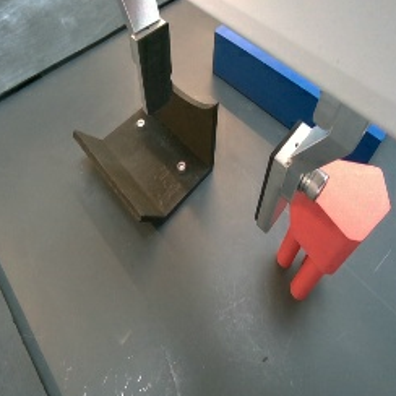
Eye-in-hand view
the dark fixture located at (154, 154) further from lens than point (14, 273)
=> Yes.
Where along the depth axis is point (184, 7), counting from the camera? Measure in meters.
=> Roughly 0.467 meters.
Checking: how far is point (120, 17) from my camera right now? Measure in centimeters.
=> Maybe 42.6 centimeters.
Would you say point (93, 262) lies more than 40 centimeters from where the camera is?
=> No.
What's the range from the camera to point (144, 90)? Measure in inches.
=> Somewhere near 5.9 inches.
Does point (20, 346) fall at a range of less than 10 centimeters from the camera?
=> No.
